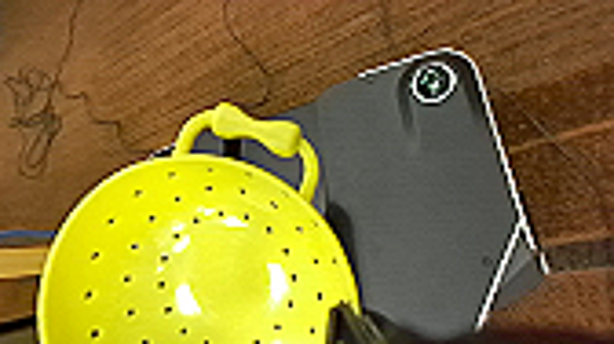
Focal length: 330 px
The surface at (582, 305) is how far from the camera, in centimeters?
51.2 centimeters.
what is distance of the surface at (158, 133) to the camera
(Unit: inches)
39.4 inches.
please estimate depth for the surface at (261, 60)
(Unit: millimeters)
866 millimeters.
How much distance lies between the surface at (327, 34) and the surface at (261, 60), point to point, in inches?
7.3 inches.
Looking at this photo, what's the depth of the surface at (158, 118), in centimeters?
100.4 centimeters.
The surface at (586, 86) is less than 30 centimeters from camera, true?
No.
